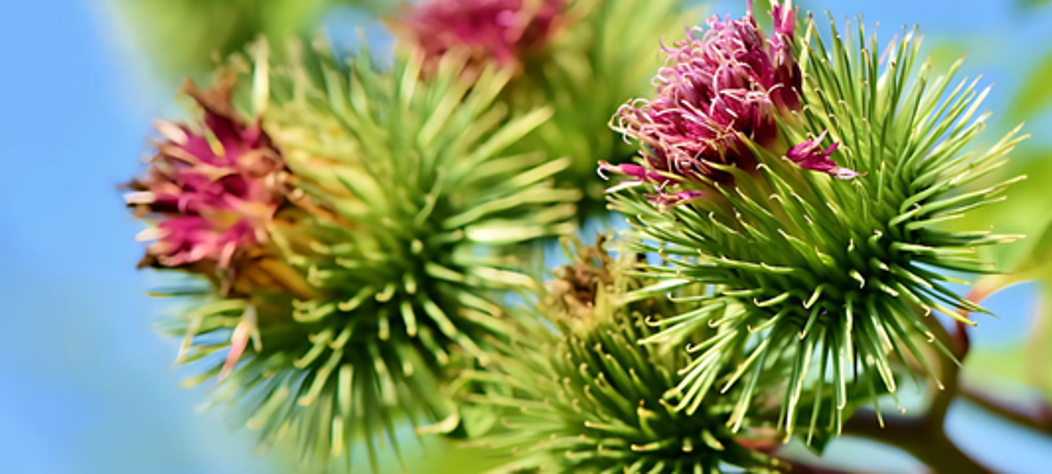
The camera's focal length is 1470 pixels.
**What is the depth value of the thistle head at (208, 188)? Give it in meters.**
0.130 meters

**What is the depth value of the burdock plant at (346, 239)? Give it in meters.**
0.132 meters

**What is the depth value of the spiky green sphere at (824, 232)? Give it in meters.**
0.107 meters

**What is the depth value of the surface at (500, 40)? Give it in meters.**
0.152 meters

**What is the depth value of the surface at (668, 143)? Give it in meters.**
0.106 meters

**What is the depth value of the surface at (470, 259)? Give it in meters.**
0.134 meters

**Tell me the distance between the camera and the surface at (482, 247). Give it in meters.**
0.136 meters

